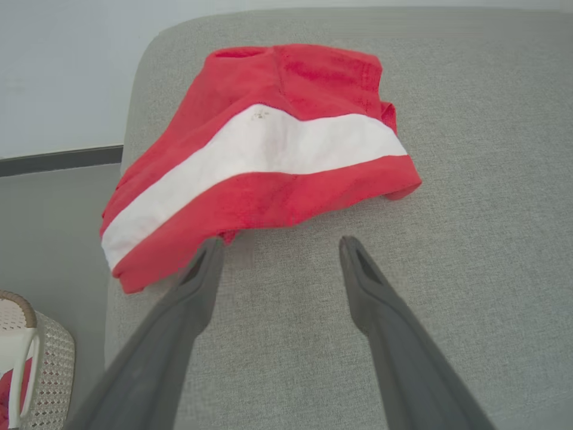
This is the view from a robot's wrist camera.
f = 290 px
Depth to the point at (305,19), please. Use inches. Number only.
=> 13.3
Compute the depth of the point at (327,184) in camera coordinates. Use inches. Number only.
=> 5.7
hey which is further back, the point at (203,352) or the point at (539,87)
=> point at (539,87)
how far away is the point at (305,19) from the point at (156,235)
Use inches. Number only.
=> 12.1
